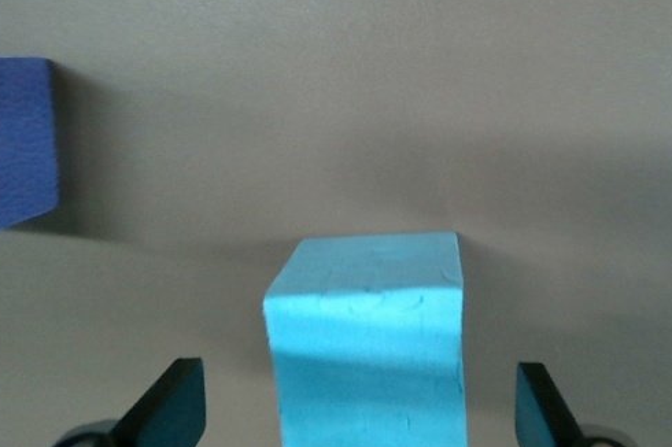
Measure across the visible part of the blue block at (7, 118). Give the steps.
Real size ≈ 5.9 cm
Endpoints: (7, 58), (7, 225)
Apparent size = 225 - 58 = 167 px
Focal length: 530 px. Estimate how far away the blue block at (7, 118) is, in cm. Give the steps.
Depth = focal length × real size / apparent size = 530 × 5.9 / 167 = 18.7 cm
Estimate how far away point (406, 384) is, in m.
0.159
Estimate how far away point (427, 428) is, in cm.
16.2
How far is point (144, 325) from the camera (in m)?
0.226
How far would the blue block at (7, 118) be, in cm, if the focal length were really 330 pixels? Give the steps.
Depth = focal length × real size / apparent size = 330 × 5.9 / 167 = 11.7 cm
